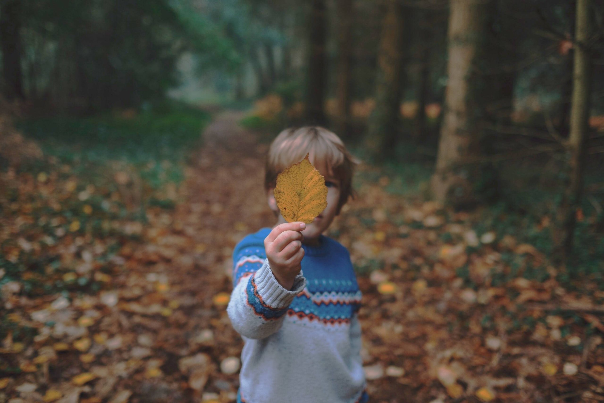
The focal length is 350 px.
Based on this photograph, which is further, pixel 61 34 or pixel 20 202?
pixel 61 34

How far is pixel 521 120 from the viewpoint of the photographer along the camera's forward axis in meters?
8.27

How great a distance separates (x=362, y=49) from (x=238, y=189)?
5582 millimetres

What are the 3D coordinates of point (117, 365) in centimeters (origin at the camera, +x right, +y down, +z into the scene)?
(-116, 103, 220)

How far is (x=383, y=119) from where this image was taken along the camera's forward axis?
6.67 meters

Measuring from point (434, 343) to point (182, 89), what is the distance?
21.3 metres

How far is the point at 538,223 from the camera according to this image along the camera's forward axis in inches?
141

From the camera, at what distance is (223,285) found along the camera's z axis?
10.7 ft

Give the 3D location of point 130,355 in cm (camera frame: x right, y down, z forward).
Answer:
(-113, 102, 232)

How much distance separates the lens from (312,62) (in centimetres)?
988

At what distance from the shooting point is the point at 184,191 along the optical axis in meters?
5.82

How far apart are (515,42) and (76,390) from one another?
6818 millimetres

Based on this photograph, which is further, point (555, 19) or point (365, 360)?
point (555, 19)

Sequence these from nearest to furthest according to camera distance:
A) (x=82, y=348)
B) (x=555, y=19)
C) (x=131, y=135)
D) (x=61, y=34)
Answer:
(x=82, y=348) → (x=555, y=19) → (x=61, y=34) → (x=131, y=135)

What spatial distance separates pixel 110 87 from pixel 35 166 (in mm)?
6071

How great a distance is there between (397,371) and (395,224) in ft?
6.86

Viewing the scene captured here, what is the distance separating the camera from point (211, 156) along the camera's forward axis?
912 cm

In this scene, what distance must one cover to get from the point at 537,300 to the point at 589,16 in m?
1.96

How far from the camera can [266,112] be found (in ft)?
48.2

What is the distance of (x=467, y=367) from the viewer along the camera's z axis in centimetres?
228

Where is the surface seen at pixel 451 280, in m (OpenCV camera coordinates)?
(1.32, 0.69, 3.09)

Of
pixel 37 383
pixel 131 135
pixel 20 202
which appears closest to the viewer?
pixel 37 383

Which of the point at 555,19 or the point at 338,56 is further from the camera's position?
the point at 338,56
